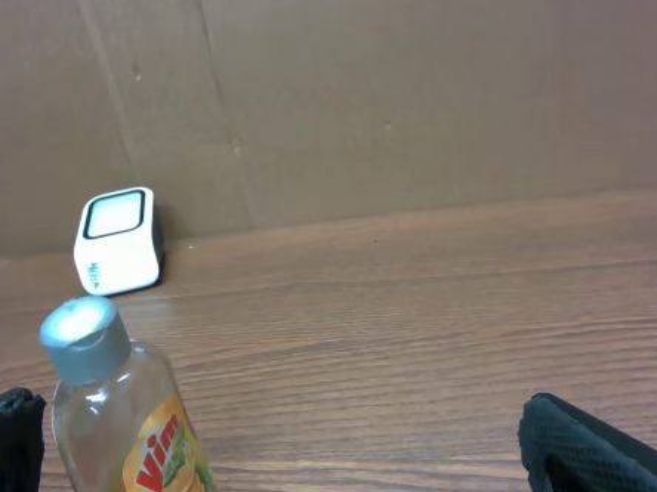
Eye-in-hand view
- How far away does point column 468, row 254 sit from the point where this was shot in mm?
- 510 millimeters
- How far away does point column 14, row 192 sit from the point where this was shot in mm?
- 663 millimeters
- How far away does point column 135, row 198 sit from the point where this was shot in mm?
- 573 millimeters
